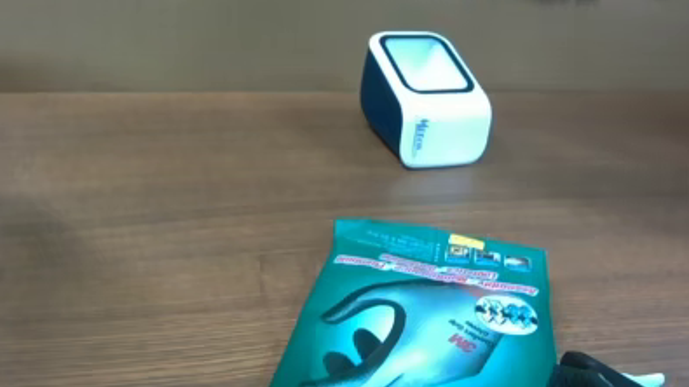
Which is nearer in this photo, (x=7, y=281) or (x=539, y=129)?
(x=7, y=281)

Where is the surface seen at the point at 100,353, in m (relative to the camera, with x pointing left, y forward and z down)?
(0.131, 0.288, 0.086)

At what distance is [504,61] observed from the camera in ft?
2.274

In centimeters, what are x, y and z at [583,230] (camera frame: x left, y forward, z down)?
(-18.3, 47.0, 2.9)

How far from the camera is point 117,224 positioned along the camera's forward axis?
0.382m

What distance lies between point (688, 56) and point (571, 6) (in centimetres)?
20.0

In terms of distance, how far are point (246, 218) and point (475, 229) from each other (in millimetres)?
173

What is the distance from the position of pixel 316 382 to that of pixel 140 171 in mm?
250

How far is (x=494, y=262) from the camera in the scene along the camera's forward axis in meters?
0.362

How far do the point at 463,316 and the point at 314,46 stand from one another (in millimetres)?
380

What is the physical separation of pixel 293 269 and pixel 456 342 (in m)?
0.119

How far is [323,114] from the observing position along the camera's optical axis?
58.4 centimetres

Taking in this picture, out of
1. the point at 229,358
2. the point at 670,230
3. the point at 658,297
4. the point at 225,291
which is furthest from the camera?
the point at 670,230

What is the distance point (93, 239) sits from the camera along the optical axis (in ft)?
1.192

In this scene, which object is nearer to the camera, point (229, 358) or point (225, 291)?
point (229, 358)

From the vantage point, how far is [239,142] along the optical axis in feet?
1.666

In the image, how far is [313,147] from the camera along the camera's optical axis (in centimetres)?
52.2

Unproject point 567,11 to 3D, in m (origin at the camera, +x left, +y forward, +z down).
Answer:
(-0.250, 0.680, -0.207)

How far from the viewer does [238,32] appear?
57.3cm

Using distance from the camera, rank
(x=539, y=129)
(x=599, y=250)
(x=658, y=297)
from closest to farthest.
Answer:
(x=658, y=297) < (x=599, y=250) < (x=539, y=129)

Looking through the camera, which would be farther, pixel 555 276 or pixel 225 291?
pixel 555 276

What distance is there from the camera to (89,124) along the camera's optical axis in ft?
1.624

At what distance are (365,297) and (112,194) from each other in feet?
0.697
